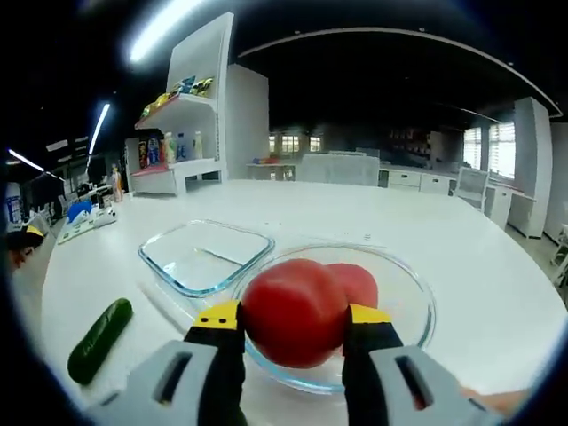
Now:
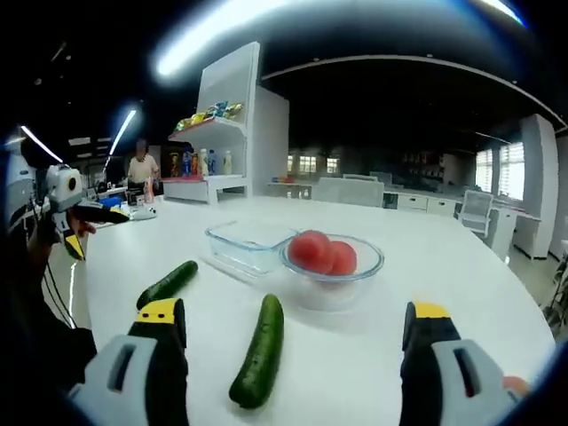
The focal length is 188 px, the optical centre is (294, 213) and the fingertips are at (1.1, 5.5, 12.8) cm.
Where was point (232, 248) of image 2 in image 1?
[166, 279]
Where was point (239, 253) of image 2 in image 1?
[171, 290]
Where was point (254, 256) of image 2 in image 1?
[187, 303]
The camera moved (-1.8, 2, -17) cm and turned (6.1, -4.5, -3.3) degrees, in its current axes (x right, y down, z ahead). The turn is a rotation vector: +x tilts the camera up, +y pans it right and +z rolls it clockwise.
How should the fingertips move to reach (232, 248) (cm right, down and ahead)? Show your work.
In image 1: (166, 279)
Lens distortion: too large to triangulate
Estimated depth ≈ 33.9 cm
Right of the camera ≈ -11.6 cm
Down from the camera ≈ 6.8 cm
From the fingertips = (right, down, depth) - fingertips = (-11.6, 6.8, 33.9) - (1.1, 5.5, 12.8) = (-12.7, 1.3, 21.1) cm
If I closed now, would that point be between the fingertips? no
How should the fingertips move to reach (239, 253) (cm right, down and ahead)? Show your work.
In image 1: (171, 290)
Lens distortion: too large to triangulate
Estimated depth ≈ 33.5 cm
Right of the camera ≈ -10.3 cm
Down from the camera ≈ 7.5 cm
From the fingertips = (right, down, depth) - fingertips = (-10.3, 7.5, 33.5) - (1.1, 5.5, 12.8) = (-11.4, 2.0, 20.7) cm
If I closed now, would that point be between the fingertips? no
